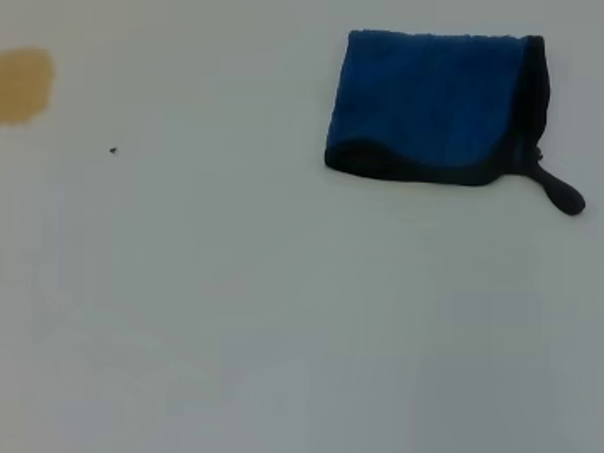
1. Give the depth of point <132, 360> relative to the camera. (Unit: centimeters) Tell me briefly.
Estimated at 52.5 cm.
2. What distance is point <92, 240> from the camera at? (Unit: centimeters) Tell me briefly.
Around 56.7 cm.
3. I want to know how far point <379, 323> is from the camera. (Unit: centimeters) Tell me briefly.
Depth: 53.6 cm.
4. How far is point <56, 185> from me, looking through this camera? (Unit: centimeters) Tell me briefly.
Approximately 58.9 cm.
